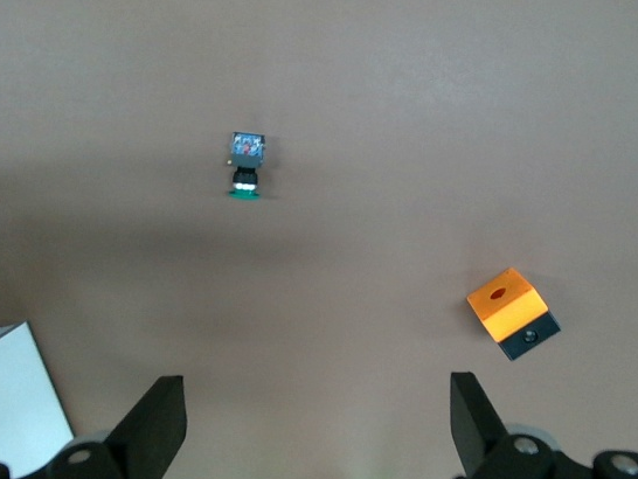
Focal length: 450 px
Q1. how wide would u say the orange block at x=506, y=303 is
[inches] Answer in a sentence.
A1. From the image, the width of the orange block at x=506, y=303 is estimated at 2.8 inches.

